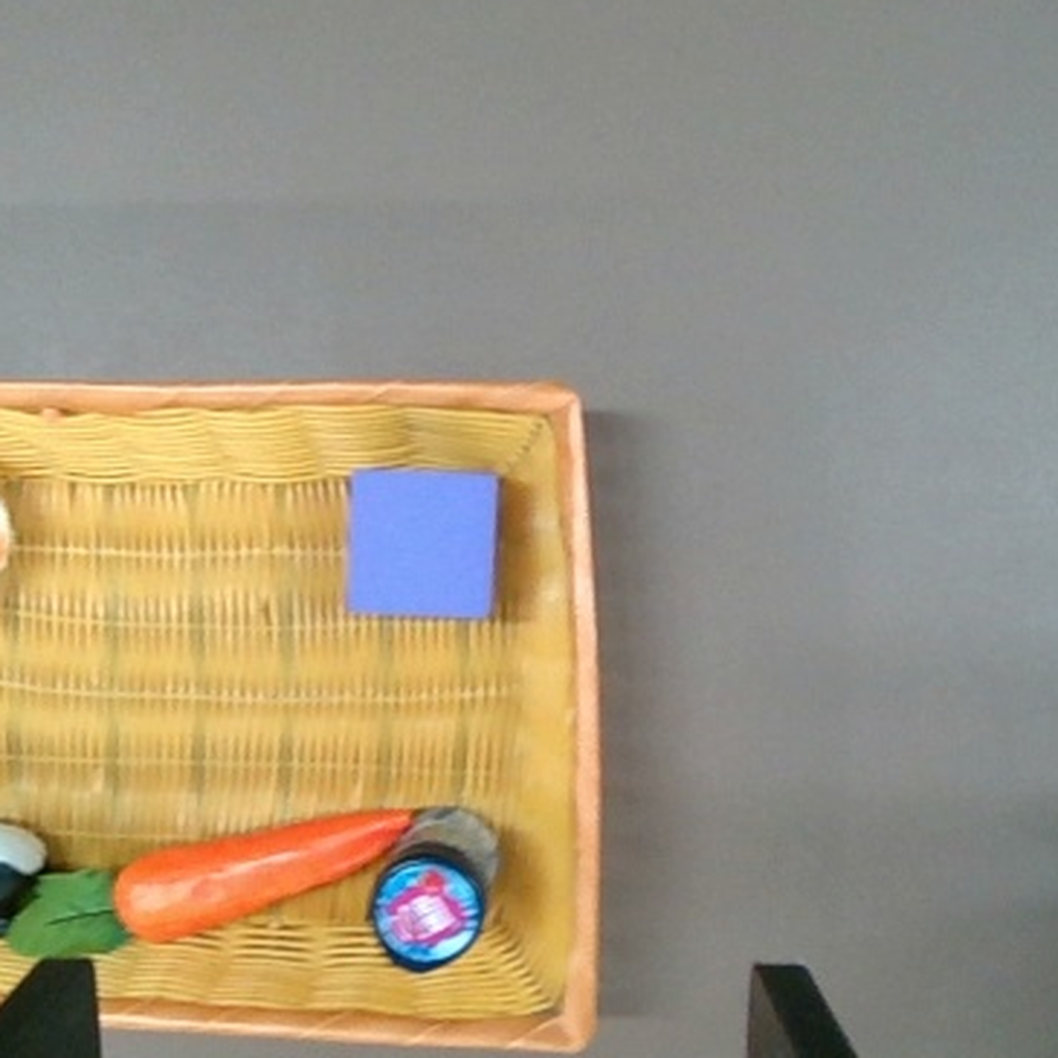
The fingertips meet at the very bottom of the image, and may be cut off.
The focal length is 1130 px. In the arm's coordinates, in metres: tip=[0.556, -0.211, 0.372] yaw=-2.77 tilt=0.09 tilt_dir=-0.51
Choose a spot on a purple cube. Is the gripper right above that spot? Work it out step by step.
Purple cube: pixel (421, 523)
Where the gripper would land: (516, 723)
Error right in the image ≈ -0.036 m
Error up in the image ≈ 0.090 m
Image right, in the arm's axes = (cos(yaw), sin(yaw)) = (cos(-2.77), sin(-2.77)) = (-0.932, -0.363)
Image up, in the arm's axes = (-sin(yaw), cos(yaw)) = (0.363, -0.932)
Move = error right × image right + error up × image up = -0.036 × (-0.932, -0.363) + 0.090 × (0.363, -0.932) = (0.066, -0.071) m
Target = tip + move = (0.556, -0.211) + (0.066, -0.071) = (0.622, -0.282) m
Length of the move = √(0.066² + (-0.071)²) = 0.097 m
Lined up (within 0.02 m)? 0.097 ≥ 0.02, so no
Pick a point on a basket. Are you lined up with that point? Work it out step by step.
Basket: pixel (166, 679)
Where the gripper would land: (516, 723)
Error right in the image ≈ -0.170 m
Error up in the image ≈ 0.022 m
Image right, in the arm's axes = (cos(yaw), sin(yaw)) = (cos(-2.77), sin(-2.77)) = (-0.932, -0.363)
Image up, in the arm's axes = (-sin(yaw), cos(yaw)) = (0.363, -0.932)
Move = error right × image right + error up × image up = -0.170 × (-0.932, -0.363) + 0.022 × (0.363, -0.932) = (0.166, 0.041) m
Target = tip + move = (0.556, -0.211) + (0.166, 0.041) = (0.722, -0.170) m
Length of the move = √(0.166² + 0.041²) = 0.171 m
Lined up (within 0.02 m)? 0.171 ≥ 0.02, so no
